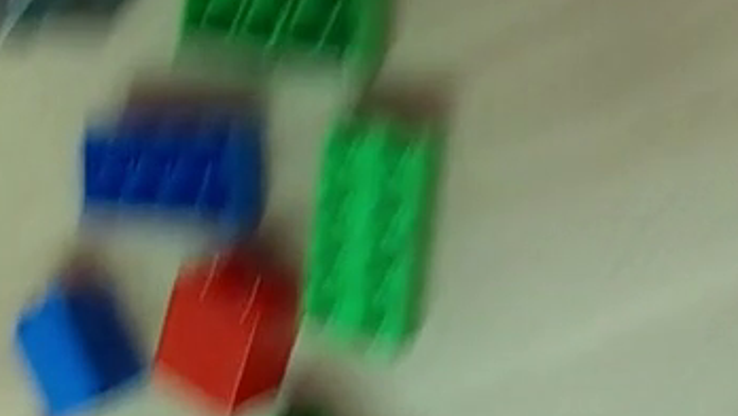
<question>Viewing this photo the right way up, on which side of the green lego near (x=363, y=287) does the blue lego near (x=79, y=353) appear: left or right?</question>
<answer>left</answer>
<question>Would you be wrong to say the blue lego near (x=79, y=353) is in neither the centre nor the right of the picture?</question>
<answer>no</answer>
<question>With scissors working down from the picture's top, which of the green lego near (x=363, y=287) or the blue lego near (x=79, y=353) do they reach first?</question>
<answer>the green lego</answer>
